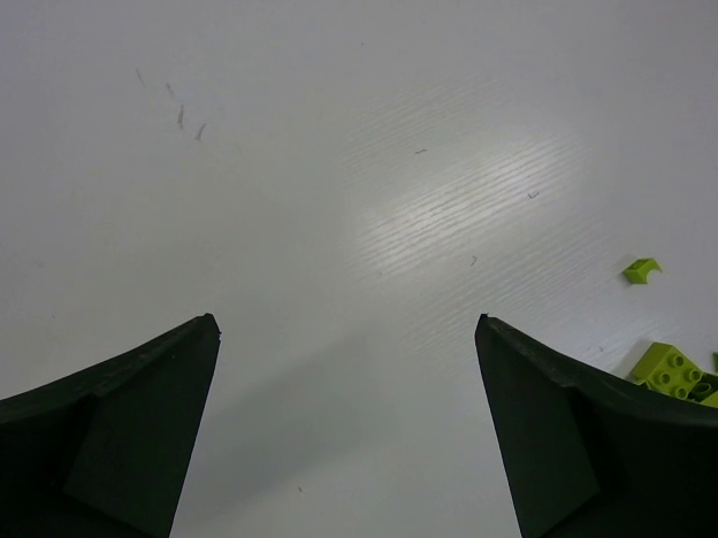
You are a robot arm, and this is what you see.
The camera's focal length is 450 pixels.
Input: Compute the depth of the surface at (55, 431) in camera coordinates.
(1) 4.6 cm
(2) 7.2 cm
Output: 2
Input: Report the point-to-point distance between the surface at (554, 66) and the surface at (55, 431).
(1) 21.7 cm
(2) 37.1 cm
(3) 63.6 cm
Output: 2
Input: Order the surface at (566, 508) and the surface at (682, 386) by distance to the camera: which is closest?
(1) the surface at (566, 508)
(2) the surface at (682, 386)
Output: 1
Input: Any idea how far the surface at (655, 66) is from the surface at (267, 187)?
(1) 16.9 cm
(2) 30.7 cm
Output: 2
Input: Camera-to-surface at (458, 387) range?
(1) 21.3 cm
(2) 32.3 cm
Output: 2
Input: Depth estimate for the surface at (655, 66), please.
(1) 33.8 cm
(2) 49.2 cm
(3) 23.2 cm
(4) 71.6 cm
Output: 1
